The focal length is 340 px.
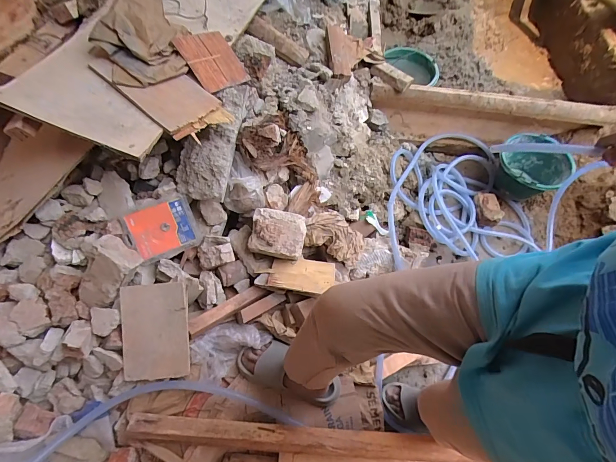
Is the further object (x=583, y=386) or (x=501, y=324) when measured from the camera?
(x=501, y=324)

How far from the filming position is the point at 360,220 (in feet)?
3.82

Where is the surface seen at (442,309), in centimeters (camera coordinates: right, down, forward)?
(18.0, 10.5, 45.2)

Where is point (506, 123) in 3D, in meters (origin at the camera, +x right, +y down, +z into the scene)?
(0.811, -0.438, 1.382)

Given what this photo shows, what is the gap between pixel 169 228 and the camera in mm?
881

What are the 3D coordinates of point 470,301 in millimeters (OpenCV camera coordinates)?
(211, 91, 440)

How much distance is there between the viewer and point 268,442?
75.9cm

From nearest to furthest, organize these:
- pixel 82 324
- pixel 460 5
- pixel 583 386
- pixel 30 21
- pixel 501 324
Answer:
1. pixel 583 386
2. pixel 501 324
3. pixel 82 324
4. pixel 30 21
5. pixel 460 5

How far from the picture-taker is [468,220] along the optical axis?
4.513 feet

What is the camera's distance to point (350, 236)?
3.390 feet

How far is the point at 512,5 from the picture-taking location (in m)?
1.82

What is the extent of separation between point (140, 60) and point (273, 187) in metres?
0.45

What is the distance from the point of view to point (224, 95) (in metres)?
0.86

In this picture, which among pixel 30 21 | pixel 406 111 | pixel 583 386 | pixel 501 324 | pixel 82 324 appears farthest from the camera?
pixel 406 111

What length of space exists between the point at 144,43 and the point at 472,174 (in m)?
1.33

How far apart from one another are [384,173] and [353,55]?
42.8 centimetres

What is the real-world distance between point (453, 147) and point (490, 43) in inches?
29.61

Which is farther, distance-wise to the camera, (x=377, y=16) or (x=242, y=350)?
(x=377, y=16)

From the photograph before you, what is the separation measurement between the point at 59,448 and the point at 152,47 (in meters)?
0.93

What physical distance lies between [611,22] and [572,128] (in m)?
0.57

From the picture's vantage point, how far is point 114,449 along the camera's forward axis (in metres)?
0.78

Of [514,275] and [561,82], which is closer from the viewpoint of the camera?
[514,275]

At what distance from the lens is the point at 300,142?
1.03 meters
